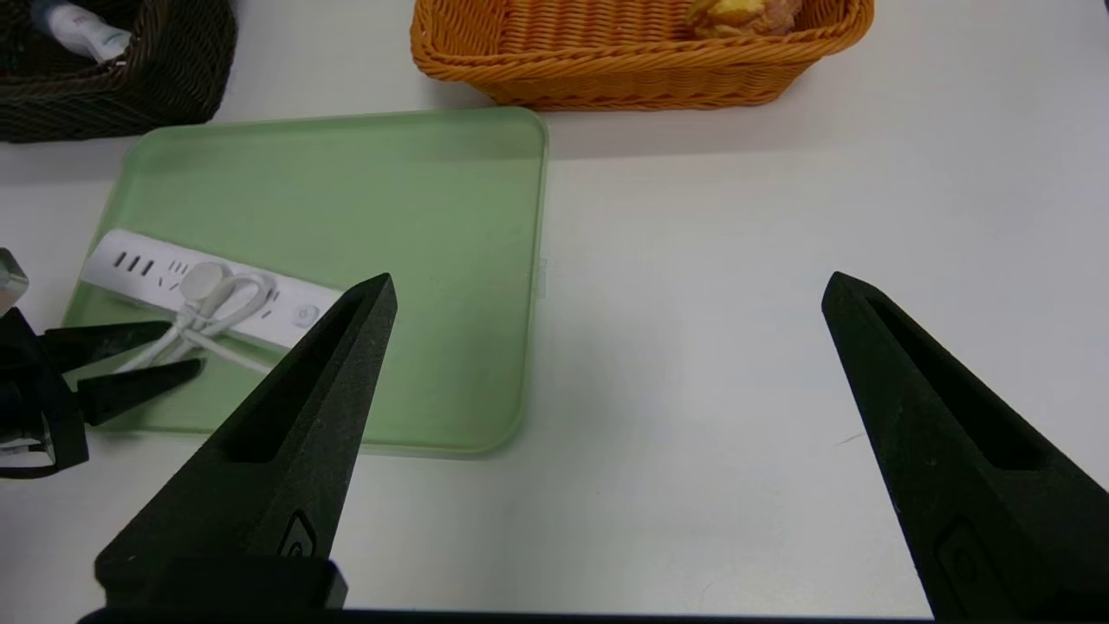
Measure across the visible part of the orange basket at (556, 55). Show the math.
Actual size ≈ 26.3 cm
Edges: (413, 55), (827, 55)
Size in the image = 827 − 413 = 414 px
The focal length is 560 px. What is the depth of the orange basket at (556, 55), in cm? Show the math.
Distance from the camera = focal length × actual size ÷ size in the image = 560 × 26.3 ÷ 414 = 35.6 cm
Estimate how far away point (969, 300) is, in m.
0.348
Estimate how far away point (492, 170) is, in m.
0.438
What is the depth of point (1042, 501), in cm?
6.4
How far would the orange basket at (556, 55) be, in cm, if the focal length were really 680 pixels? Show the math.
Distance from the camera = focal length × actual size ÷ size in the image = 680 × 26.3 ÷ 414 = 43.2 cm
